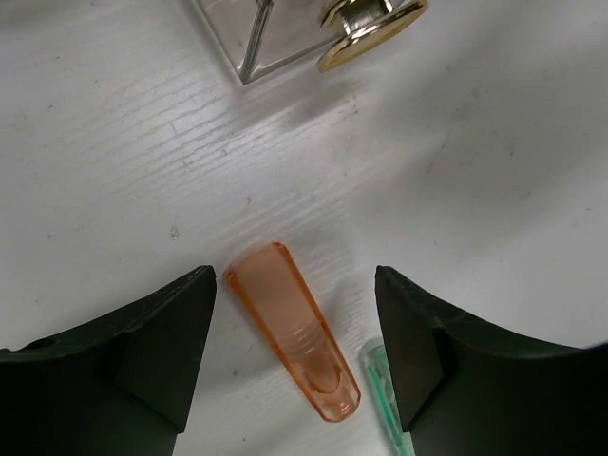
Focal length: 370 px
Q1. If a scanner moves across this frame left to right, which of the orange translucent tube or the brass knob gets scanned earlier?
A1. The orange translucent tube.

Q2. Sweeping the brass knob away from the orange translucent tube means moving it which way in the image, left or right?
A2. Right.

